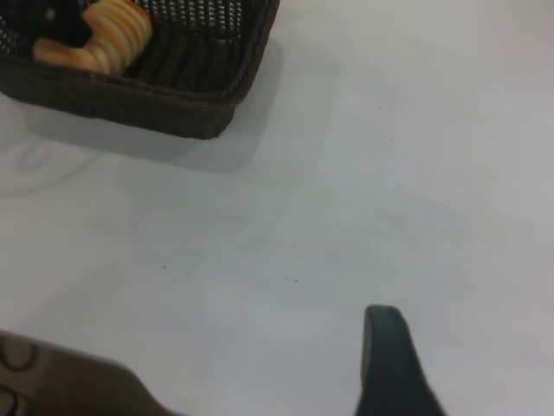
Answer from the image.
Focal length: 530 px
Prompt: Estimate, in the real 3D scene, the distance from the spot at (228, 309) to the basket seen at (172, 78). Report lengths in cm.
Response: approx 26.7 cm

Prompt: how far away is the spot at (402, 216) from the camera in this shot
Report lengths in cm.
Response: It's roughly 49.9 cm from the lens.

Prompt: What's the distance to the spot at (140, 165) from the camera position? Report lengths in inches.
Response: The camera is 20.4 in from the spot at (140, 165).

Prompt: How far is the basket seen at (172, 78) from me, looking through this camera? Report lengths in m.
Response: Close to 0.569 m.

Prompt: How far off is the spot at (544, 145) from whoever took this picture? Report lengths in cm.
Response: 54.7 cm from the camera.

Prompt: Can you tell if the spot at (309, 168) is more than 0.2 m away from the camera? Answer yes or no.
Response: Yes

